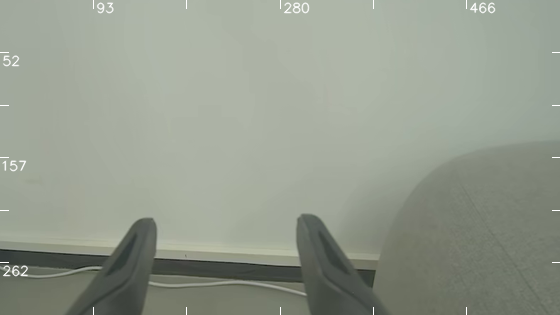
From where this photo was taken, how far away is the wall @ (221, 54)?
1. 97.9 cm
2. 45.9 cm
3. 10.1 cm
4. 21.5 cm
2. 45.9 cm

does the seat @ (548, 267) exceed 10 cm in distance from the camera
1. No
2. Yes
2. Yes

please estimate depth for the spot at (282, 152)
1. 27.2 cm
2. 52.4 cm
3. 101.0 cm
2. 52.4 cm

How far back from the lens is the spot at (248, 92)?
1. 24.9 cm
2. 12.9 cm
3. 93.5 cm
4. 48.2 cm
4. 48.2 cm

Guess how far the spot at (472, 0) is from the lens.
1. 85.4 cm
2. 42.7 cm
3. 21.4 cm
2. 42.7 cm

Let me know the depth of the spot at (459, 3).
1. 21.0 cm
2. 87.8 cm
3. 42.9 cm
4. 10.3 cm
3. 42.9 cm

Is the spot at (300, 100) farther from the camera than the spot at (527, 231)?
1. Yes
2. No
1. Yes

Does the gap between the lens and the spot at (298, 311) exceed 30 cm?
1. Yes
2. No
1. Yes

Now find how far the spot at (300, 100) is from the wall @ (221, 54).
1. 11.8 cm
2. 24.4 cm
1. 11.8 cm

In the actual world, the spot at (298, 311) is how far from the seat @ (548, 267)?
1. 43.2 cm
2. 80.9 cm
1. 43.2 cm

